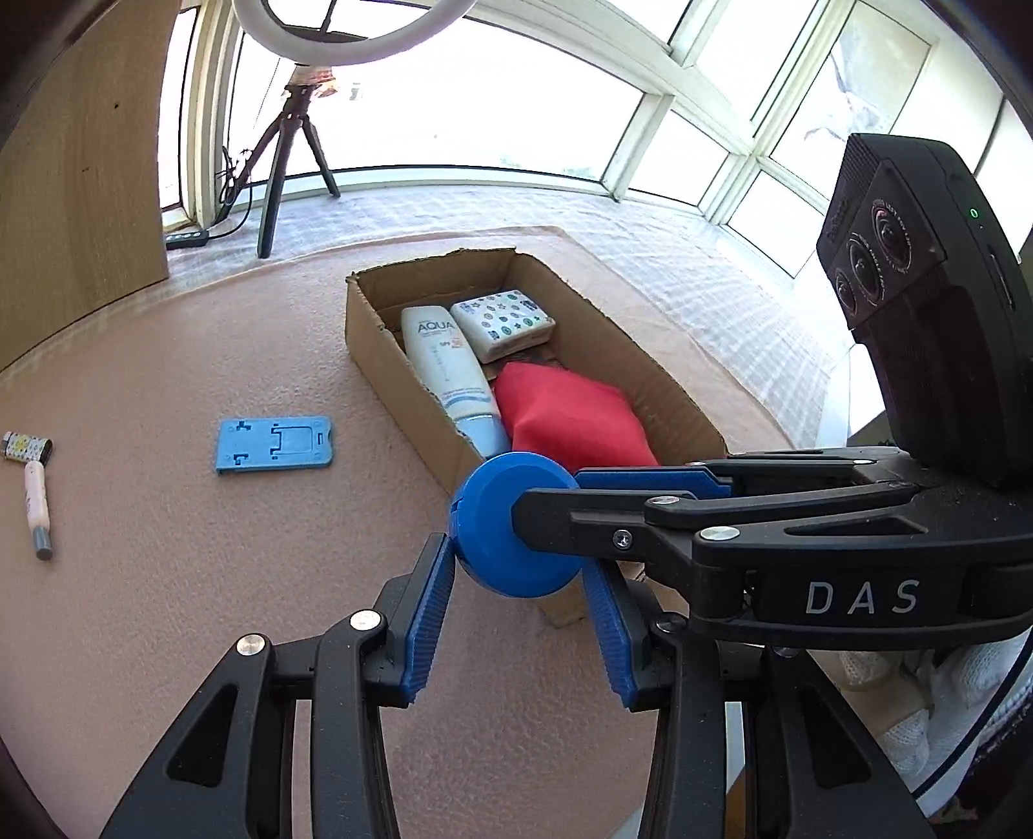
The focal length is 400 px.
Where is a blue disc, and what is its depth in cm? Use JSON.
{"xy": [492, 554], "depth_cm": 11.0}
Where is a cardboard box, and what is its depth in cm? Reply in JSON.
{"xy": [589, 344], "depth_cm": 31.6}
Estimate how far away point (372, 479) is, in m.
0.226
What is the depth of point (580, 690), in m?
0.187
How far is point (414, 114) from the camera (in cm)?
45.1
